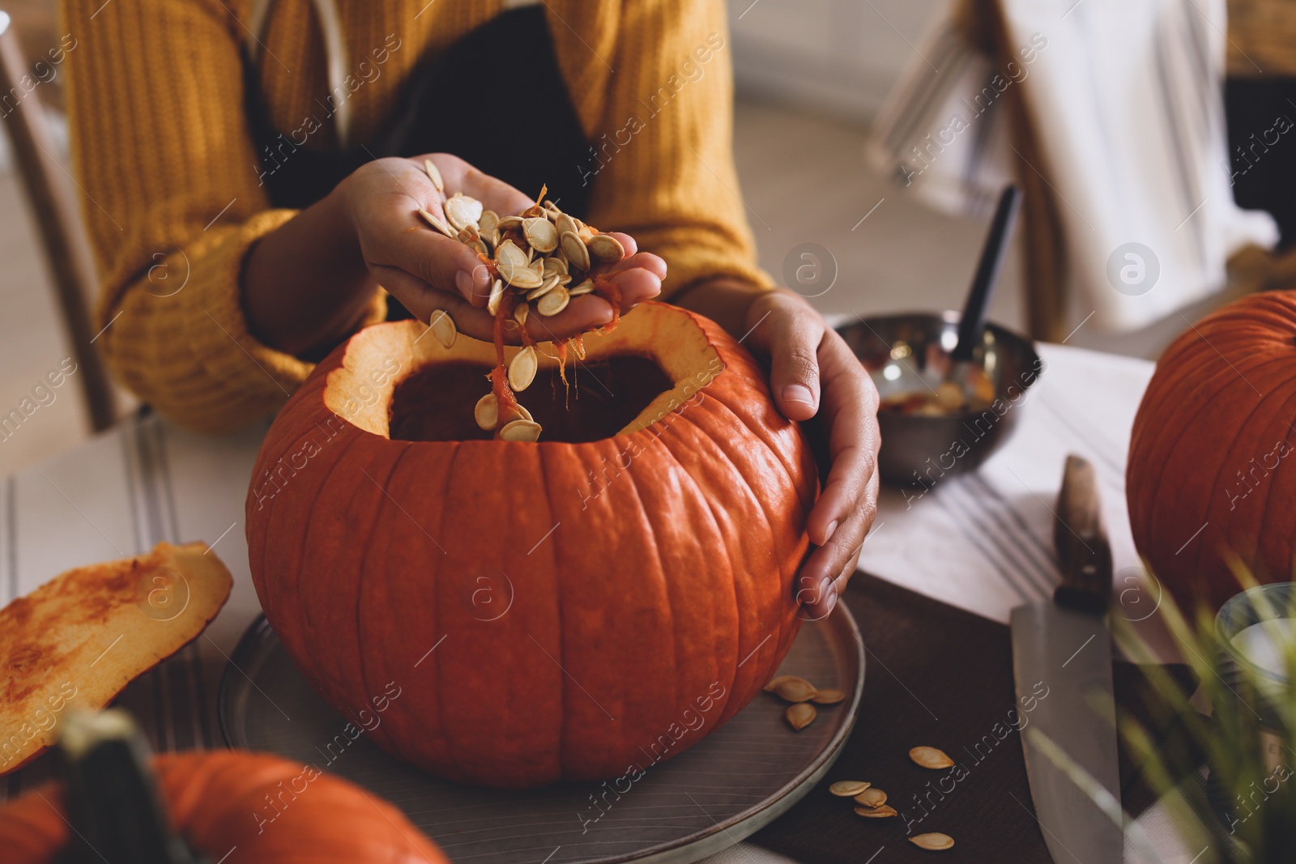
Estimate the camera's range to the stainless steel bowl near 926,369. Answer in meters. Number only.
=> 1.02
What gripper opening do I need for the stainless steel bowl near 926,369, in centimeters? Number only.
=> 11
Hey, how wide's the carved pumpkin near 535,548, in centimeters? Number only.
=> 25
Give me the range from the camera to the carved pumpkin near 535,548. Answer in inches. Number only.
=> 26
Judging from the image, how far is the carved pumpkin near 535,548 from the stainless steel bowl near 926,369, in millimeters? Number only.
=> 446
